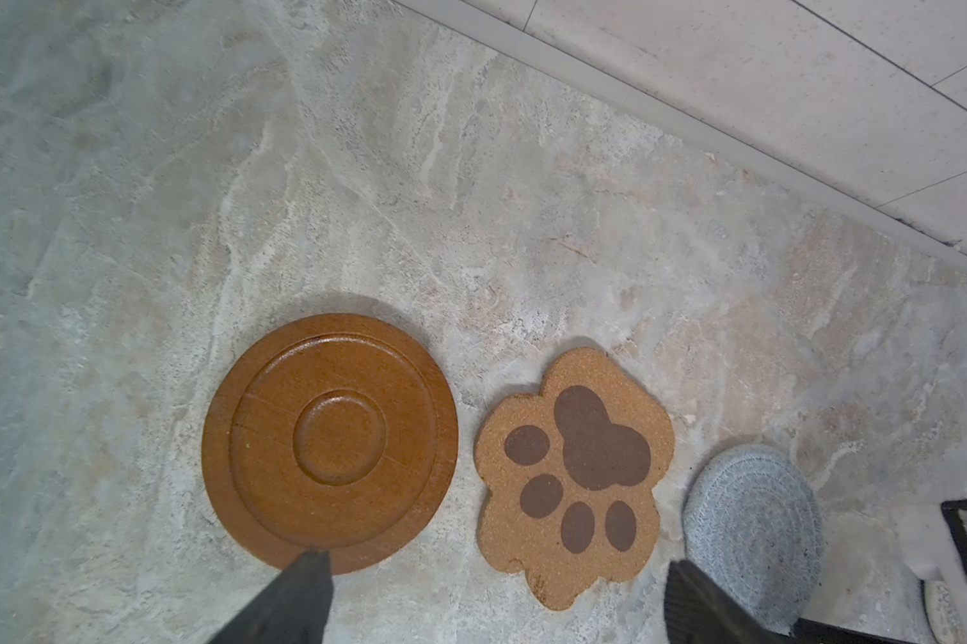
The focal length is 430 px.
[request] Would you mind estimating how wide the paw-print coaster at x=577, y=444 is? Round it.
[reply] Approximately 12 cm.
[request] Please give distance of the paw-print coaster at x=577, y=444 from the brown wooden coaster at x=329, y=425. Round it.
[reply] Approximately 13 cm.
